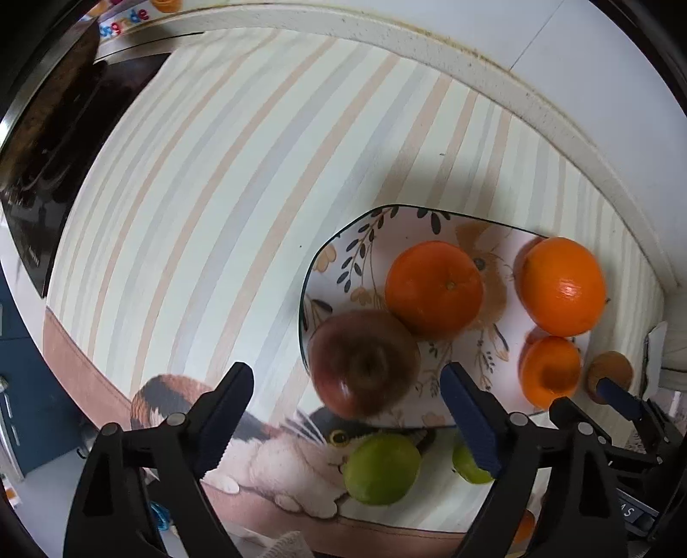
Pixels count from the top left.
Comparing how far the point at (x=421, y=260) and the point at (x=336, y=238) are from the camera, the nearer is the point at (x=421, y=260).
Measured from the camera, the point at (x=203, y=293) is 191 mm away.
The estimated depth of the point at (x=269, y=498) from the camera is 184 mm.
